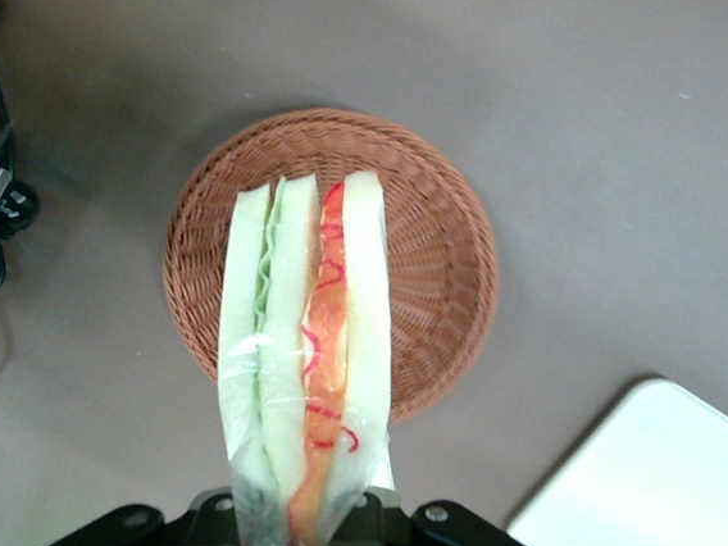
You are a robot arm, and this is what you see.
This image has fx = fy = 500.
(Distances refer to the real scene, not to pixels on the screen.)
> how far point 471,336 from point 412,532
approximately 34.1cm
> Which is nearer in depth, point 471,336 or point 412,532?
point 412,532
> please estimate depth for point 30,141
approximately 47.4cm
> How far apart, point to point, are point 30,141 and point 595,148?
approximately 52.7cm
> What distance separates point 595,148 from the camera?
approximately 44.3cm
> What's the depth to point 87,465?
approximately 57.8cm
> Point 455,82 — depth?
approximately 43.5cm
